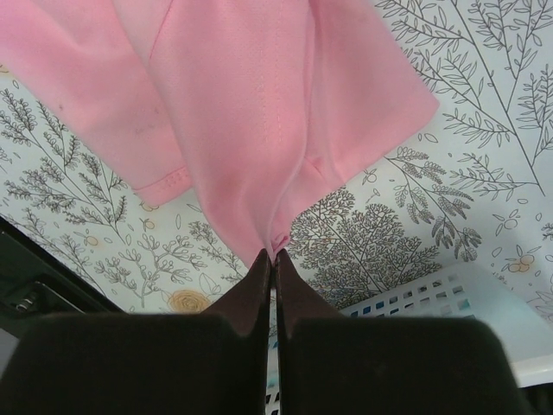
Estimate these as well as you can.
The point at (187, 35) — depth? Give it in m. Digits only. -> 0.149
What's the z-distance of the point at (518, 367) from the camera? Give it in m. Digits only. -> 0.136
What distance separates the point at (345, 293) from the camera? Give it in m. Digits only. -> 0.269
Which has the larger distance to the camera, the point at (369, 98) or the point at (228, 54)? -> point at (369, 98)
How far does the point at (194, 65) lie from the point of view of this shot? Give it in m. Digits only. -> 0.155
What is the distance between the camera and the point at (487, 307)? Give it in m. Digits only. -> 0.182
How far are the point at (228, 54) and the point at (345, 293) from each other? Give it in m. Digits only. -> 0.195
